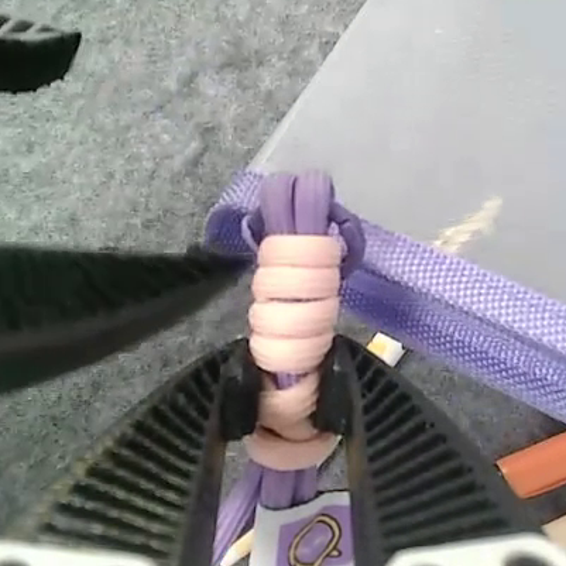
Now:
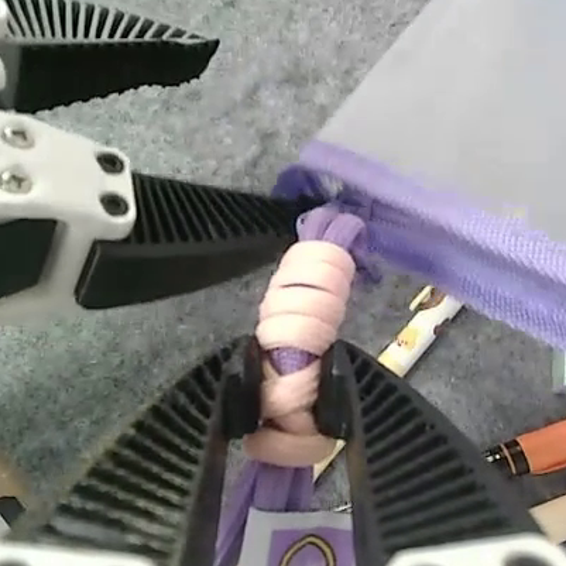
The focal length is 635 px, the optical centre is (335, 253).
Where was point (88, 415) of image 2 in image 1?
[25, 459]
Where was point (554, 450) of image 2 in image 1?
[537, 474]
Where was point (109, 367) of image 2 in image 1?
[45, 404]
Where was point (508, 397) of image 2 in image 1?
[487, 413]
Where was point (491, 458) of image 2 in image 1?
hidden
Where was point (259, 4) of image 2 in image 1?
out of view
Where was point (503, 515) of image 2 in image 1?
on the gripper
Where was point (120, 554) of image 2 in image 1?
on the gripper
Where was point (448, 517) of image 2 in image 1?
on the gripper
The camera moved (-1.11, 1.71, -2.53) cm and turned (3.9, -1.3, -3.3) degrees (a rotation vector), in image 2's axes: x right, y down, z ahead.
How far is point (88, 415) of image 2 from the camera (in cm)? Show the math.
Same point in image 1: (25, 459)
Lens distortion: small
Without the rotation = (25, 459) rotated by (-3.9, 1.3, 3.3) degrees = (23, 487)
Shift in y = 487 - 415 = 72 px
Pixels from centre = 487 - 253 = 234 px
Depth = (focal length * move down - pixels from centre * move ahead) / shift = (635 * 1.71 - 234 * (-2.53)) / 72 = (1085.85 - (-592.02)) / 72 = 1677.87 / 72 = 23.3 cm
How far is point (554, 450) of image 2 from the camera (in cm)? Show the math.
Same point in image 1: (537, 474)
Lens distortion: small
Without the rotation = (537, 474) rotated by (-3.9, 1.3, 3.3) degrees = (544, 538)
Shift in y = 538 - 450 = 88 px
Pixels from centre = 538 - 253 = 285 px
Depth = (focal length * move down - pixels from centre * move ahead) / shift = (635 * 1.71 - 285 * (-2.53)) / 88 = (1085.85 - (-721.05)) / 88 = 1806.9 / 88 = 20.5 cm
